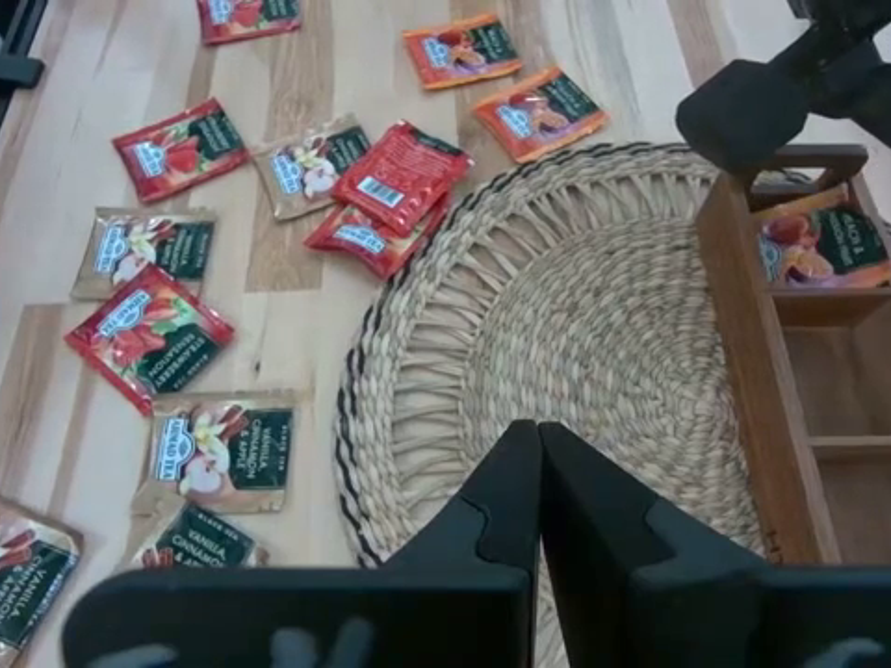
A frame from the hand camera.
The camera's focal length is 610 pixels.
the red tea sachet at pixel (182, 151) grip opening = 2.9in
farther one between the wooden tray and the orange peach tea sachet at pixel (541, 114) = The orange peach tea sachet
